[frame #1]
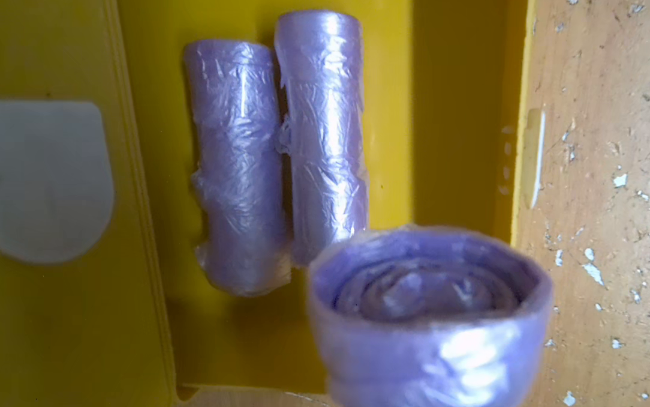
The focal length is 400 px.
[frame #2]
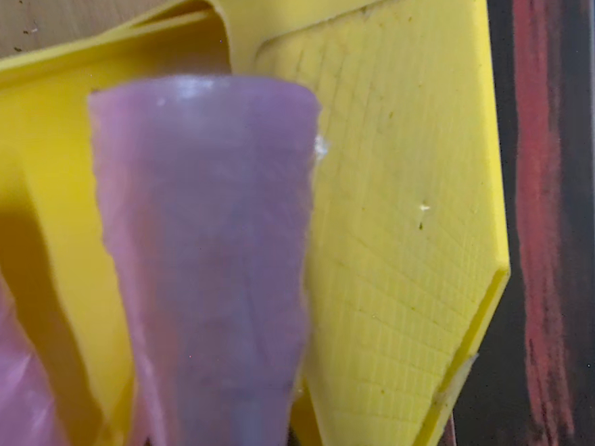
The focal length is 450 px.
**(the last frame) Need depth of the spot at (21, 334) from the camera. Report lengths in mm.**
103 mm

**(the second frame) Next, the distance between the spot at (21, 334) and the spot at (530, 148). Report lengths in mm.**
358 mm

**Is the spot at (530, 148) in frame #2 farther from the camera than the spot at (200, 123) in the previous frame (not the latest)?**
Yes

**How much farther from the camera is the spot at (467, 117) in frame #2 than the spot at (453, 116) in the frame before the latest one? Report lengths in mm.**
51 mm

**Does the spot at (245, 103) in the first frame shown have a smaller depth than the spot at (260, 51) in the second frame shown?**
No

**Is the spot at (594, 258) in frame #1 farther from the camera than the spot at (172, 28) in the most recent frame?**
Yes

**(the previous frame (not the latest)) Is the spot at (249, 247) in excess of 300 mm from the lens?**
No

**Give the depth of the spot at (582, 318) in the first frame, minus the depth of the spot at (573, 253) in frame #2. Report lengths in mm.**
-189 mm

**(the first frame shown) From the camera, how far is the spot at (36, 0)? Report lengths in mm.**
125 mm

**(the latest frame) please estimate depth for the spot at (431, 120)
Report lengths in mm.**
203 mm

